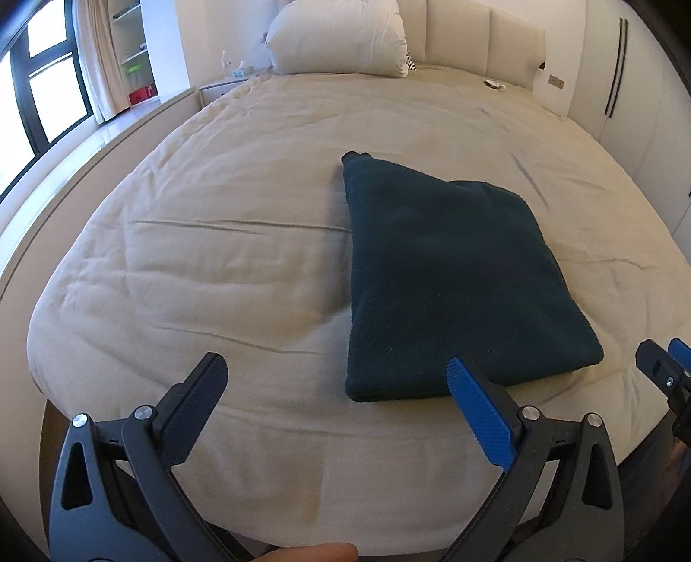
<question>Checking: how far is the surface at 197,414 from my camera right now?</question>
<answer>2.9 inches</answer>
<question>I want to know how far the surface at 223,450 is from the camera.</question>
<answer>5.7 inches</answer>
<question>What's the depth to the surface at 352,508?</question>
<answer>4.9 inches</answer>
<question>Tell me the distance between the camera and the surface at 277,91.</question>
<answer>27.3 inches</answer>
